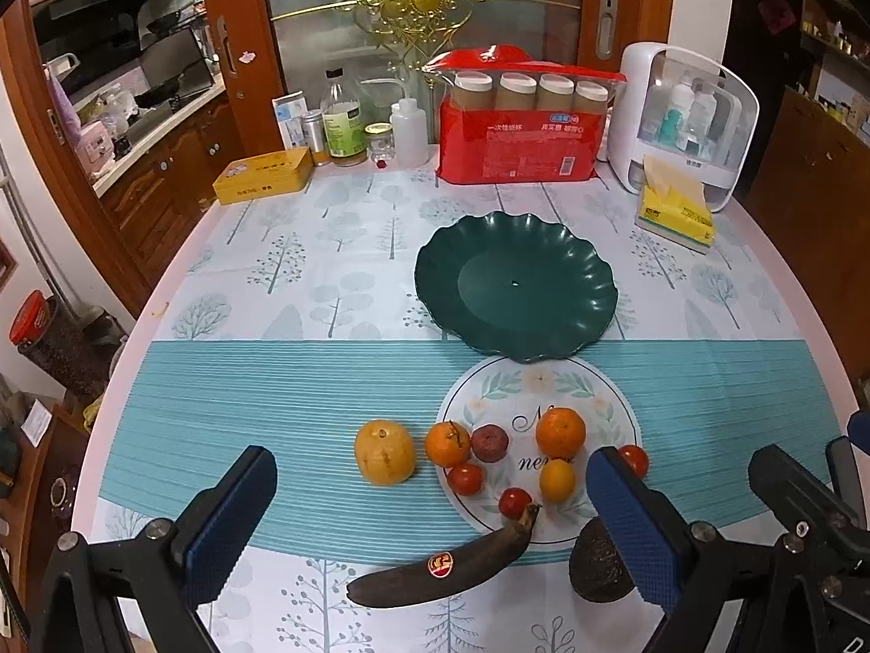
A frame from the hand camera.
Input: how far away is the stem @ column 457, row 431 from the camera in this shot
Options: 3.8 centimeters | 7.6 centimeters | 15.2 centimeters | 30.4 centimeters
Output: 30.4 centimeters
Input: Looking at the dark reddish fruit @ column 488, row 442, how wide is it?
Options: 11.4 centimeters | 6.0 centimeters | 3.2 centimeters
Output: 3.2 centimeters
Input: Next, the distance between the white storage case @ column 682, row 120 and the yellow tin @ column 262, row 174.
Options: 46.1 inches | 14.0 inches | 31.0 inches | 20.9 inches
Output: 31.0 inches
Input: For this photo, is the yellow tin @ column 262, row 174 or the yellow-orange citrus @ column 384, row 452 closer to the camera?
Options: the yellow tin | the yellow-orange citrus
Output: the yellow-orange citrus
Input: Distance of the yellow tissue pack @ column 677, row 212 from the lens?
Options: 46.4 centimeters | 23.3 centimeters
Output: 46.4 centimeters
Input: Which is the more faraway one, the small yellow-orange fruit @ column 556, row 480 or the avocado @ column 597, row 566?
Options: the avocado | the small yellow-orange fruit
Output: the small yellow-orange fruit
